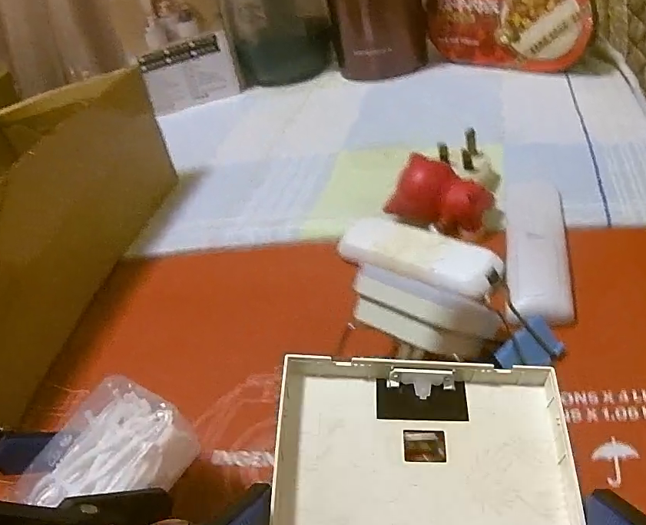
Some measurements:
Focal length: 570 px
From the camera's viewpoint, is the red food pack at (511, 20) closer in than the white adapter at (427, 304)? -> no
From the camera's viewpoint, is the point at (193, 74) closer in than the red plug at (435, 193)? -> no
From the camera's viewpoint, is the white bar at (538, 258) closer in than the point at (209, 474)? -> no
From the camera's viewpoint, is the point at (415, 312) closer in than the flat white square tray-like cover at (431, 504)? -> no
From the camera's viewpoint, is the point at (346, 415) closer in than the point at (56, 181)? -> yes
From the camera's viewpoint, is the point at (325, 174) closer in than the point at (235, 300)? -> no
